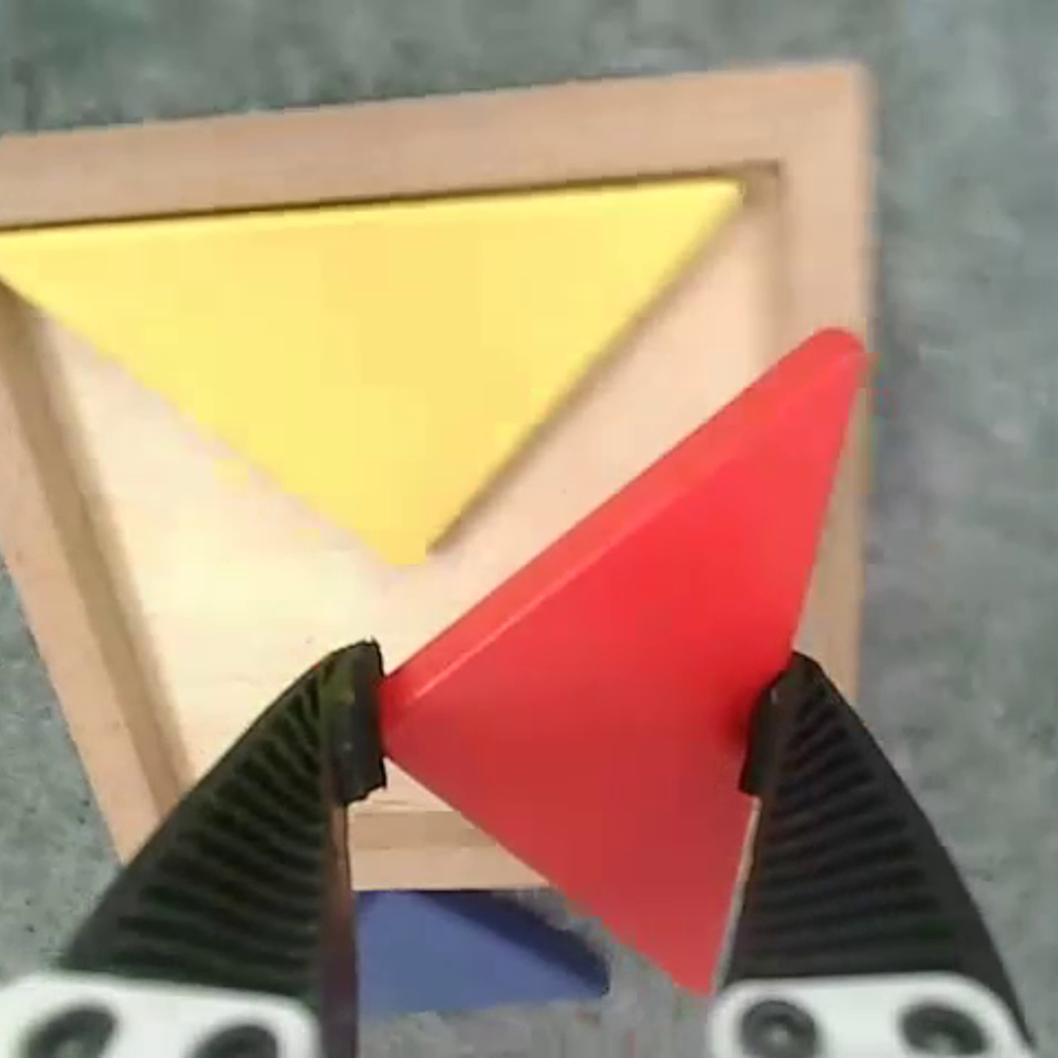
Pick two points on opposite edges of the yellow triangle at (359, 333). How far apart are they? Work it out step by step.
Physical size ≈ 4.9 cm
Edges: (350, 205), (375, 550)
Size in the image = √((375 − 350)² + (550 − 205)²) = 346 px
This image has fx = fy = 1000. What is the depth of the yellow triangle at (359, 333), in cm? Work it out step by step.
Depth = focal length × physical size / size in the image = 1000 × 4.9 / 346 = 14.2 cm
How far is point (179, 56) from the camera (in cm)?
13.3
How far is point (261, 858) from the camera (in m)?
0.090
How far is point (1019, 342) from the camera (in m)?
0.144
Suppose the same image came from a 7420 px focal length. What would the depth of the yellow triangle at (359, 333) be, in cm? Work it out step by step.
Depth = focal length × physical size / size in the image = 7420 × 4.9 / 346 = 105.1 cm
